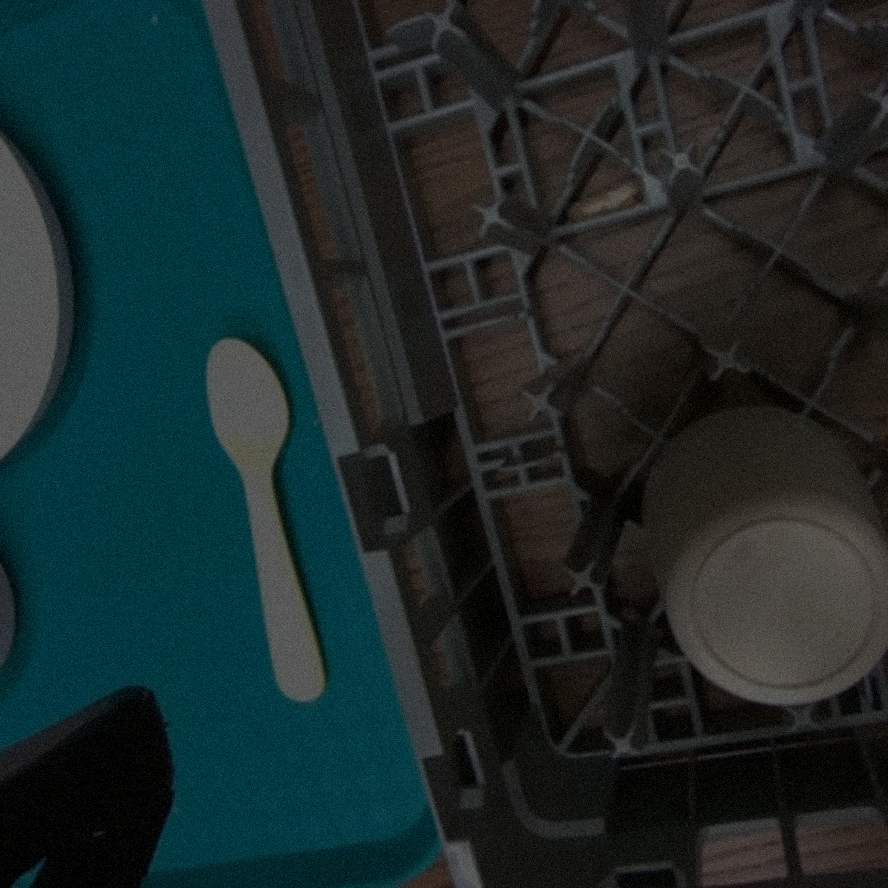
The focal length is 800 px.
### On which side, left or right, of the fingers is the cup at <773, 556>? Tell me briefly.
Easy: right.

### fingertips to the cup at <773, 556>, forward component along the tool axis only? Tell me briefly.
9.3cm ahead.

